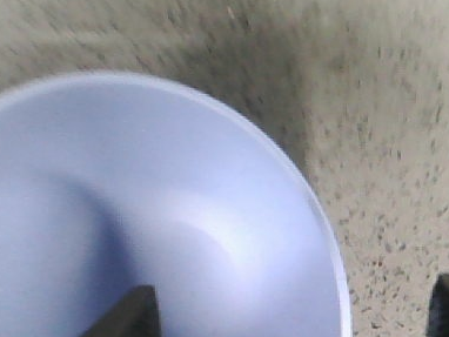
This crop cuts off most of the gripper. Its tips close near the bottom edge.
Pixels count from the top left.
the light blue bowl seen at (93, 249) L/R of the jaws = Left
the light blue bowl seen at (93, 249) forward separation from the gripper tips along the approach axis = 111 mm
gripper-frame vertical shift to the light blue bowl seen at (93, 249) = Down 44 mm
